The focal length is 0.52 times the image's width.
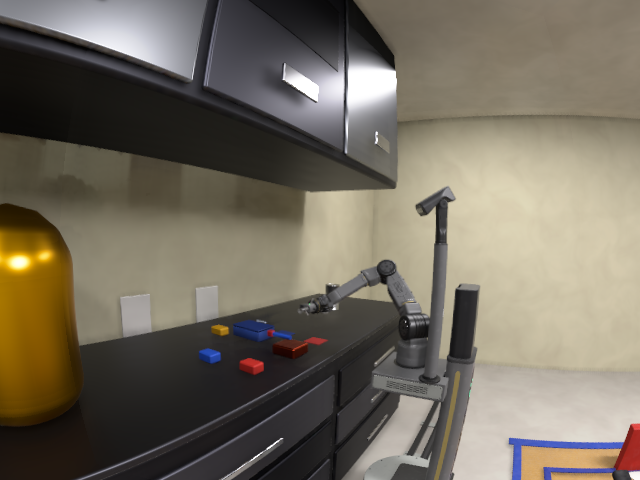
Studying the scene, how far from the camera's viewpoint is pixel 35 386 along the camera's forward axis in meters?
0.544

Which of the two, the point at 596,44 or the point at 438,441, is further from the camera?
the point at 596,44

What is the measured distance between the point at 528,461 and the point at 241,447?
1978mm

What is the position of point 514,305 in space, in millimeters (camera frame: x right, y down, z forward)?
(2244, 756, 3315)

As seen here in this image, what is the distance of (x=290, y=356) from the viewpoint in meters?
1.345

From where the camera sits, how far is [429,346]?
117.0 centimetres

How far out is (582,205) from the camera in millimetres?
2899

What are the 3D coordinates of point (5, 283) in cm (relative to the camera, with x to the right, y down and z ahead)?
(-71.5, 9.9, 50.6)

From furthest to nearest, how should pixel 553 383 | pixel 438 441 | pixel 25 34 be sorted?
pixel 553 383 → pixel 438 441 → pixel 25 34

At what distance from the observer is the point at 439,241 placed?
1160 millimetres

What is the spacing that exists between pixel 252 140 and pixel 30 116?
85.8 cm

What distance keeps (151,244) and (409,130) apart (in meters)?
3.442

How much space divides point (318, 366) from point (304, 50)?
1.332 m

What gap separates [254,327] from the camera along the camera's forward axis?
160.0cm

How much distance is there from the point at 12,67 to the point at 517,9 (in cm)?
251.5

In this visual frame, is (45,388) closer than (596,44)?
Yes

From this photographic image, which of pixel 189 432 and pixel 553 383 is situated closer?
pixel 189 432

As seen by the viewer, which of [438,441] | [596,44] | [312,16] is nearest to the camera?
[438,441]

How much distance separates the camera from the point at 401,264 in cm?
403.9

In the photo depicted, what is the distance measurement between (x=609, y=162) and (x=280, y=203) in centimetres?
367.7

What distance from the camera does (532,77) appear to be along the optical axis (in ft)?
7.687

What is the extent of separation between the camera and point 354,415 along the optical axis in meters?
1.655

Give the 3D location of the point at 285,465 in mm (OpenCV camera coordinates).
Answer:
(-136, 890, 1092)
